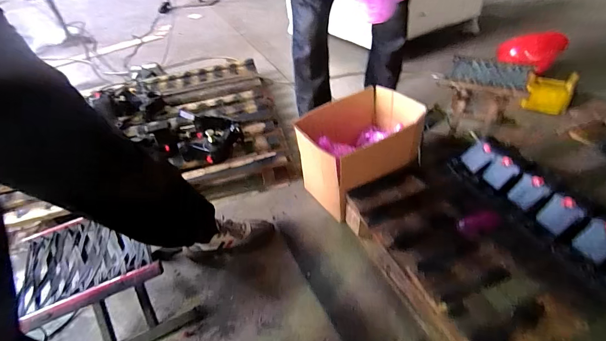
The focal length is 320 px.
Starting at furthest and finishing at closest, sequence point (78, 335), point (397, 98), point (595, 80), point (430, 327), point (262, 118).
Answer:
point (595, 80) > point (262, 118) > point (397, 98) > point (78, 335) > point (430, 327)

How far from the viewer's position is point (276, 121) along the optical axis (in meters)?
1.349

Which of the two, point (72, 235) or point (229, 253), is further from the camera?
point (229, 253)

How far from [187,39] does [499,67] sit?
2.088m

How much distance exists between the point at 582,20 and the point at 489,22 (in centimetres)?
49.4

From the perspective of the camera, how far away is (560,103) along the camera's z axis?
117.8 centimetres

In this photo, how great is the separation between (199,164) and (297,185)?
1.112 ft

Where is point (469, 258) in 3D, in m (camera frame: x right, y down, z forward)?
(0.361, 0.190, 0.689)

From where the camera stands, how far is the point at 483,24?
217.6cm

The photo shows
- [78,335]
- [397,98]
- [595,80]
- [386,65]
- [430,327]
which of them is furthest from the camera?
[595,80]

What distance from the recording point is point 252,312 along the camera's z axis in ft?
2.504

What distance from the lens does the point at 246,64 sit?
65.36 inches

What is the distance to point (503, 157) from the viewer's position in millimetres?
808

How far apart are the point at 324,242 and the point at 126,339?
1.712 ft

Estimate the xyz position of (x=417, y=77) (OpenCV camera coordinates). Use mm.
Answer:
(562, -456, 1571)

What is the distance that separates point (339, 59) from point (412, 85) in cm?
43.8

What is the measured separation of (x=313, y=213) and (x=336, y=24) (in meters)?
1.245

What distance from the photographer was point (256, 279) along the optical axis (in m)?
0.829

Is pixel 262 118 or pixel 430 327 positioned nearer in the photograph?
pixel 430 327

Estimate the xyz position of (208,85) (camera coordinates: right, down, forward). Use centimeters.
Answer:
(-44.6, -40.5, 151.7)

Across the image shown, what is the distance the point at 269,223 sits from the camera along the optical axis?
3.063 ft

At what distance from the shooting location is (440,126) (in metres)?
1.177

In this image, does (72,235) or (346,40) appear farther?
(346,40)
